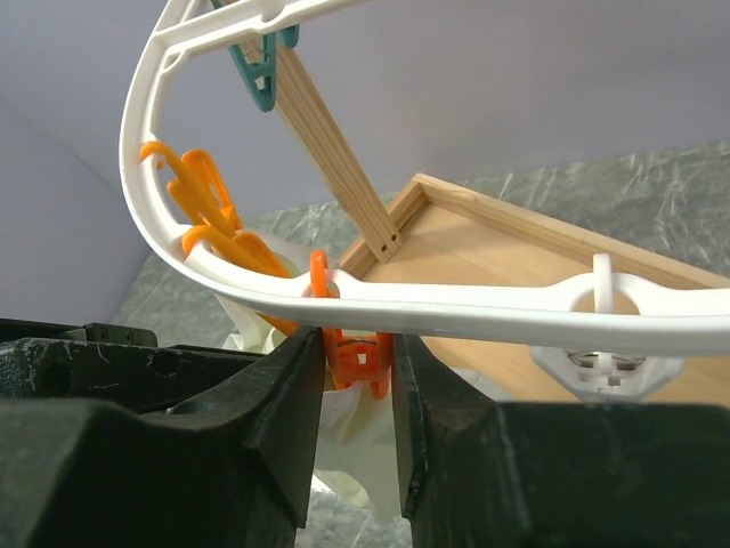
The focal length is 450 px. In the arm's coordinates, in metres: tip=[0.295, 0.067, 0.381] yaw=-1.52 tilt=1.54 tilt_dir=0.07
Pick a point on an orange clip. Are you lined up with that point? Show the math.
Orange clip: pixel (356, 359)
Going straight down, the gripper lands at: (357, 327)
Offset right in the image ≈ 0.002 m
Offset up in the image ≈ -0.014 m
Image right, in the arm's axes = (cos(yaw), sin(yaw)) = (cos(-1.52), sin(-1.52)) = (0.051, -0.999)
Image up, in the arm's axes = (-sin(yaw), cos(yaw)) = (0.999, 0.051)
Move = offset right · image right + offset up · image up = 0.002 · (0.051, -0.999) + (-0.014) · (0.999, 0.051) = (-0.014, -0.003) m
New position = tip + move = (0.295, 0.067) + (-0.014, -0.003) = (0.281, 0.064) m
Distance to move = √((-0.014)² + (-0.003)²) = 0.014 m
Lined up (within 0.02 m)? 0.014 < 0.02, so yes
